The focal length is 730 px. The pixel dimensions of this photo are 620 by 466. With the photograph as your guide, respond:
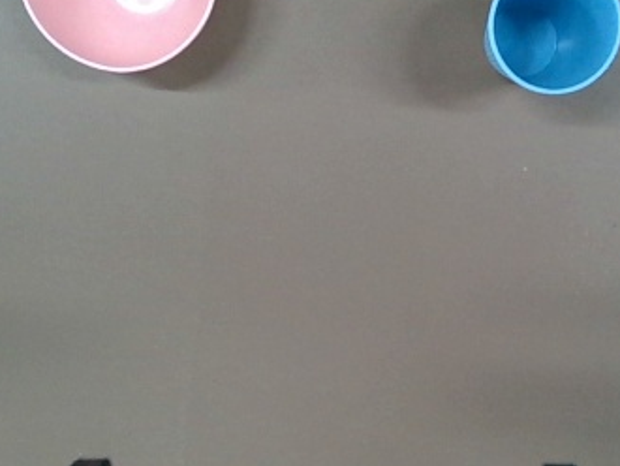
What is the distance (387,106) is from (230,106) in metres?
0.120

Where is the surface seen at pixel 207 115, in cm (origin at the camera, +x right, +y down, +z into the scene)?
(-7.7, -9.0, 56.1)

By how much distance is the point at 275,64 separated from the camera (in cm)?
55.0

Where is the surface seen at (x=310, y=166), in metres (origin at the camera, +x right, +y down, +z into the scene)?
(0.002, -0.051, 0.560)

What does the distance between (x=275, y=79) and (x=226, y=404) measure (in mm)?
262

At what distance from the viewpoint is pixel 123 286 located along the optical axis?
1.933 feet

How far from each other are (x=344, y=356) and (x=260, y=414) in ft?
0.277

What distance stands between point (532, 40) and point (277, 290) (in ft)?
0.899

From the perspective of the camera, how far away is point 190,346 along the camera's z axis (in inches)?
23.36

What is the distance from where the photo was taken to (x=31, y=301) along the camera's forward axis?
1.961 ft

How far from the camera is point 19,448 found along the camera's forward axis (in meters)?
0.620

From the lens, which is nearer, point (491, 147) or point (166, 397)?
point (491, 147)

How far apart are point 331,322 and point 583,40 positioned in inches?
11.12

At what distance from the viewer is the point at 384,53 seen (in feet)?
1.776

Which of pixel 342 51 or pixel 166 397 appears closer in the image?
pixel 342 51

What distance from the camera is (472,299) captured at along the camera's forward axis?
1.861ft

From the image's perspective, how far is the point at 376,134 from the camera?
0.552 metres

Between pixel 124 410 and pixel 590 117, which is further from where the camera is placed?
pixel 124 410

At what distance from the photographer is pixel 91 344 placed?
60.0 cm

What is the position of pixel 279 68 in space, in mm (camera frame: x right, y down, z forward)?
(-22, -124, 550)

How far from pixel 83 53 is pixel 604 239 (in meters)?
0.408
